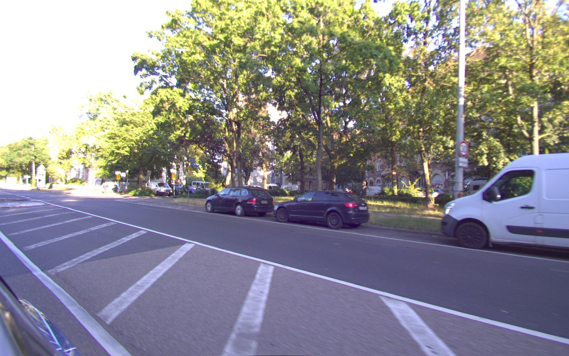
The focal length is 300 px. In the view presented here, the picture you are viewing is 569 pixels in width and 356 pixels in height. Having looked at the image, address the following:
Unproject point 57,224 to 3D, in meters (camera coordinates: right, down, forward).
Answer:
(-7.28, 1.50, 9.68)

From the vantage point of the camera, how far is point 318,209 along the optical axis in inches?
448

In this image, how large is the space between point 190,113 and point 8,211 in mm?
10670

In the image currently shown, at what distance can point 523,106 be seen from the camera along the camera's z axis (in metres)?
11.3

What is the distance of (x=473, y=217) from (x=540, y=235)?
1371 mm

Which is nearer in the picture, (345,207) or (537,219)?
(537,219)

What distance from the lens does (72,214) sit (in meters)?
12.0

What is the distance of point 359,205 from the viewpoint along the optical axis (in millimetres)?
10718

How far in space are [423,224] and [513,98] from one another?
6.52 meters

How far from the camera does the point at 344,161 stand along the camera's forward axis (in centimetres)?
2441

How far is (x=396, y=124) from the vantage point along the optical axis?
63.4 feet

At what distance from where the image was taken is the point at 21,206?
1607 cm

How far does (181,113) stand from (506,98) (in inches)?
655

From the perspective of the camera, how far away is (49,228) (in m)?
8.85

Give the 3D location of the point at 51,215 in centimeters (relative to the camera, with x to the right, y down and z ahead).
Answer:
(-906, 149, 1172)

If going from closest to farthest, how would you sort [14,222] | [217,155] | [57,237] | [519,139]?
[57,237] < [14,222] < [519,139] < [217,155]

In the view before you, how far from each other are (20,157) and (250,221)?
75929 millimetres

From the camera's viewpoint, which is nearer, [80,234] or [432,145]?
[80,234]

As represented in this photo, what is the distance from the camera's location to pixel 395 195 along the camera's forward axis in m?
28.4

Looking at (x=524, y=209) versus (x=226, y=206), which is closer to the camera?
(x=524, y=209)

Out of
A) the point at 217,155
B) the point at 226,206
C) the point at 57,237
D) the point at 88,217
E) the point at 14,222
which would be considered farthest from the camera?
the point at 217,155

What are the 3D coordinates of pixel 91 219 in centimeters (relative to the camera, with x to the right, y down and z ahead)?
(-678, 149, 1064)

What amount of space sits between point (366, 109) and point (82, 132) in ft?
175
